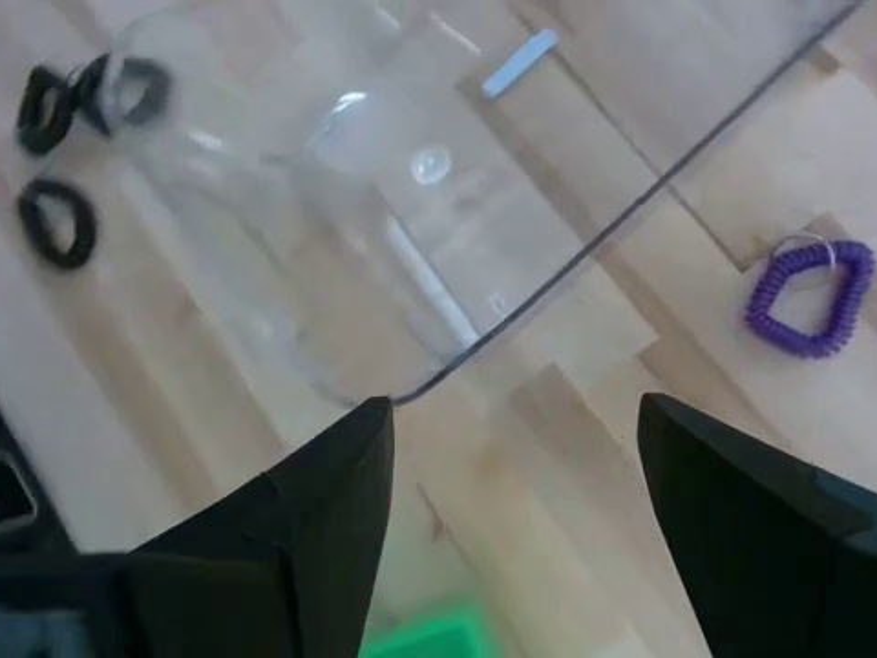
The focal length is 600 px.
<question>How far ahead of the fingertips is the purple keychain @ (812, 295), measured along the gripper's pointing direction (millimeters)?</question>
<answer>It's 143 mm.</answer>
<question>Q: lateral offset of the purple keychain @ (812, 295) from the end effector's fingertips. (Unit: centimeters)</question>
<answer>For the purple keychain @ (812, 295): 13.2 cm to the right.</answer>
